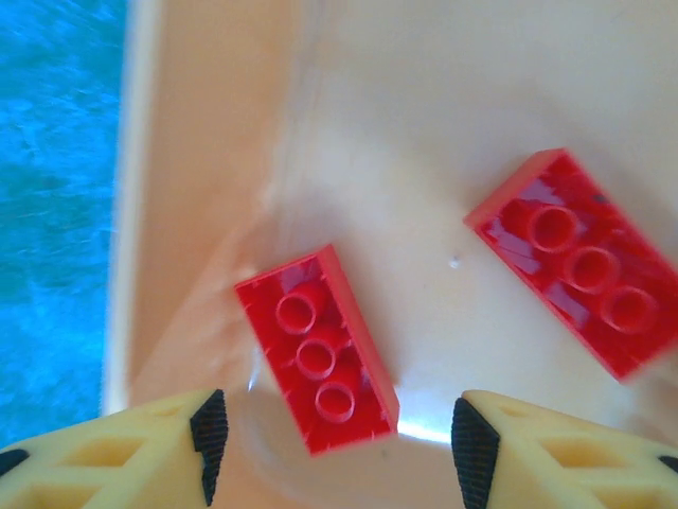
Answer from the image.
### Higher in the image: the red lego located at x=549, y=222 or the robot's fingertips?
The red lego located at x=549, y=222

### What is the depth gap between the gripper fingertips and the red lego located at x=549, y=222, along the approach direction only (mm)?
39 millimetres

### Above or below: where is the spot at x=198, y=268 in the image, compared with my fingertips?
Above

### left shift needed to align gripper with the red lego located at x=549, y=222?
No

